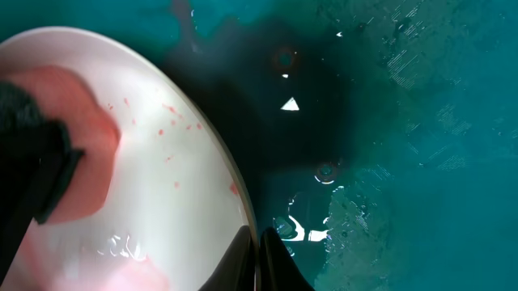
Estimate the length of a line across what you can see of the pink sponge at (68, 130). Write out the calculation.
Real size ≈ 7.3 cm
Endpoints: (50, 66), (93, 212)
Size in the image = √((93 - 50)² + (212 - 66)²) = 152 px
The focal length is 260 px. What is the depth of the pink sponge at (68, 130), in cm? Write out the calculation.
Distance = focal length × real size / size in the image = 260 × 7.3 / 152 = 12.5 cm
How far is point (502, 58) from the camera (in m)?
0.087
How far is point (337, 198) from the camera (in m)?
0.116
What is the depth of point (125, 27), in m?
0.115
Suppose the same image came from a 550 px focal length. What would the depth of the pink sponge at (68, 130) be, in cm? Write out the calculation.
Distance = focal length × real size / size in the image = 550 × 7.3 / 152 = 26.4 cm
